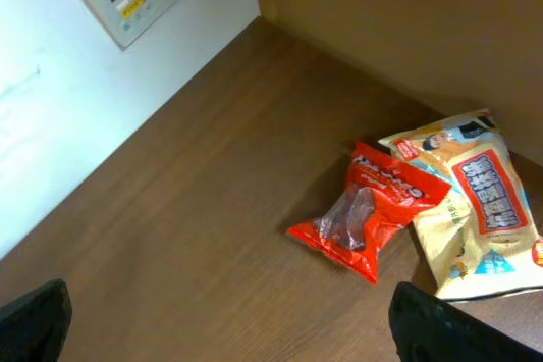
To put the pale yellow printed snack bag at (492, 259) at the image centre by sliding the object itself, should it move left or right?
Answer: Left
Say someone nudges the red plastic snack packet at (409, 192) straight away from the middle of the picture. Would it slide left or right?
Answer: Right
